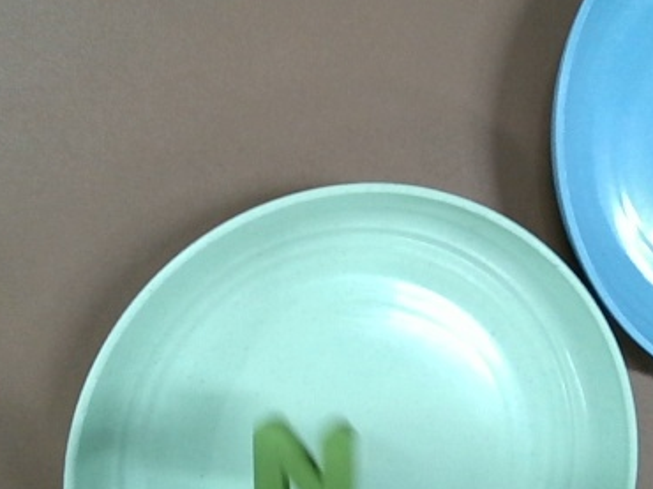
Work out how far the spot at pixel (443, 433) is from the camera's viewpoint. Answer in inches.
9.9
Estimate how far from the lens the spot at pixel (604, 263) is. Answer in inches.
9.9
In this picture, how far from the camera is the spot at pixel (332, 16), in inches?
9.8
The spot at pixel (332, 16) to the spot at pixel (367, 479), how far, in inches?
6.6
